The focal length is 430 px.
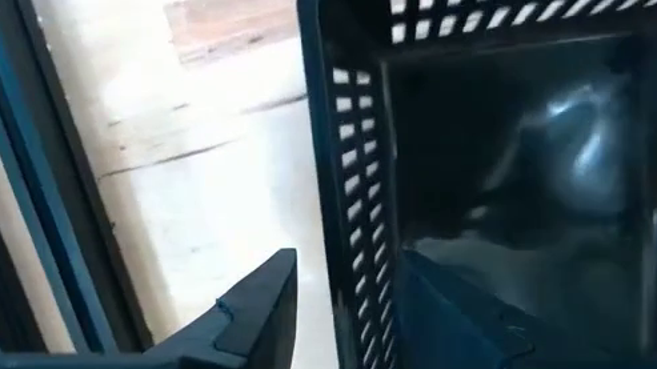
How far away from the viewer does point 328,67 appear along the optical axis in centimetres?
10.2

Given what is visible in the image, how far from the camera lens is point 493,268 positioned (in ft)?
0.505

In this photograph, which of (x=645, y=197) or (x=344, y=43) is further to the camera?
(x=645, y=197)

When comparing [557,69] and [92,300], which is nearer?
[557,69]

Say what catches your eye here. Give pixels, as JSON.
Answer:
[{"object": "side wall", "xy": [352, 205]}]

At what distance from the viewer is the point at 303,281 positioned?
0.167 metres

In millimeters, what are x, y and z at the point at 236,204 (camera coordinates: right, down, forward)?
(-36, 8, 165)

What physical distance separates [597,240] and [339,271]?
9.6 cm

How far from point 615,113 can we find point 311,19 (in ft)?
0.341

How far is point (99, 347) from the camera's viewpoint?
17.2 centimetres

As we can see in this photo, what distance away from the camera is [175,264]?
175 mm

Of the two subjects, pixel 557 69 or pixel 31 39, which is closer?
pixel 557 69

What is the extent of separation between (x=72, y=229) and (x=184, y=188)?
46mm

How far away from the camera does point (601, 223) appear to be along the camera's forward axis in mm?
145

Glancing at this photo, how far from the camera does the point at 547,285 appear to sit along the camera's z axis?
152mm

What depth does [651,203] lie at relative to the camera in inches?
5.56

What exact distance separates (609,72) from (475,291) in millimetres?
98

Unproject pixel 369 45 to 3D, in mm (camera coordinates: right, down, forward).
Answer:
(13, -43, 135)
